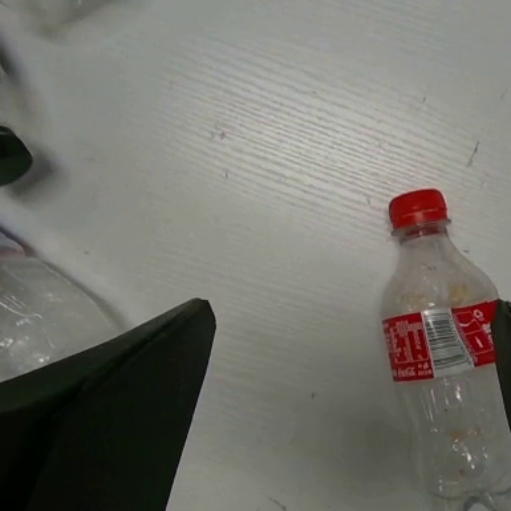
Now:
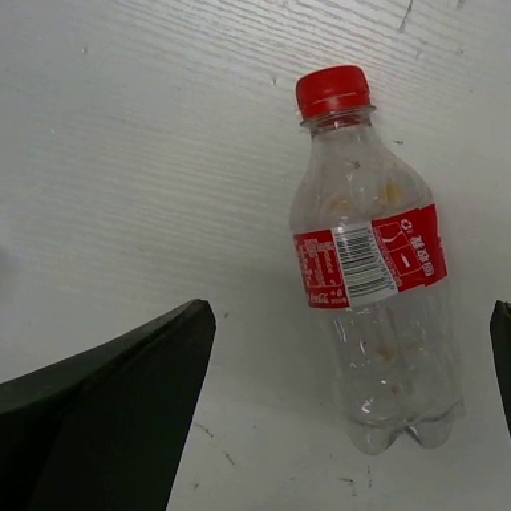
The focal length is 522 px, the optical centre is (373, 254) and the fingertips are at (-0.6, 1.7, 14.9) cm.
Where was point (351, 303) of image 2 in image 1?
[435, 374]
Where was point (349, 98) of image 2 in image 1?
[432, 213]
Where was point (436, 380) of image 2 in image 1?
[503, 455]
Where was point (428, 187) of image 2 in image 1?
[494, 285]
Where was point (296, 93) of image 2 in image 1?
[389, 209]
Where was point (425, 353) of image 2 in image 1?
[496, 428]
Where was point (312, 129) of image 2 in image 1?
[401, 237]
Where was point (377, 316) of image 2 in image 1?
[457, 387]
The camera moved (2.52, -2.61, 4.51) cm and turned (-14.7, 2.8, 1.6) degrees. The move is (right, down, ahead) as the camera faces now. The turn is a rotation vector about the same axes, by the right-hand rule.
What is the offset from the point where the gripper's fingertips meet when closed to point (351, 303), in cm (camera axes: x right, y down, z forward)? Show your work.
Same point in image 1: (435, 374)
Lens distortion: small
With the camera's turn undone = (435, 374) rotated by (14.7, -2.8, -1.6) degrees = (409, 236)
Disparity in y = 236 - 303 = -67 px
Pixels from centre = 236 - 254 = -18 px
Depth = (focal length × move down - pixels from centre × move ahead) / disparity = (522 × (-2.61) - (-18) × 4.51) / (-67) = (-1362.42 - (-81.18)) / (-67) = -1281.24 / (-67) = 19.1 cm
Right of the camera = (x - centre x) × depth / focal length = (351 - 373) × 19.1 / 522 = -0.8 cm
Down from the camera = (y - centre y) × depth / focal length = (303 - 254) × 19.1 / 522 = 1.8 cm
From the fingertips = (right, down, depth) - fingertips = (-0.8, 1.8, 19.1) - (-0.6, 1.7, 14.9) = (-0.2, 0.1, 4.2) cm
Between the fingers? no
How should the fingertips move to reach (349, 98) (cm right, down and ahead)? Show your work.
Same point in image 1: (432, 213)
Lens distortion: small
With the camera's turn undone = (432, 213) rotated by (14.7, -2.8, -1.6) degrees = (406, 71)
Disparity in x = 406 - 349 = 57 px
Pixels from centre = 406 - 373 = 33 px
Depth = (focal length × move right - pixels from centre × move ahead) / disparity = (522 × 2.52 - 33 × 4.51) / 57 = (1315.44 - 148.83) / 57 = 1166.61 / 57 = 20.5 cm
Right of the camera = (x - centre x) × depth / focal length = (349 - 373) × 20.5 / 522 = -0.9 cm
Down from the camera = (y - centre y) × depth / focal length = (98 - 254) × 20.5 / 522 = -6.1 cm
From the fingertips = (right, down, depth) - fingertips = (-0.9, -6.1, 20.5) - (-0.6, 1.7, 14.9) = (-0.3, -7.8, 5.6) cm
Between the fingers? no
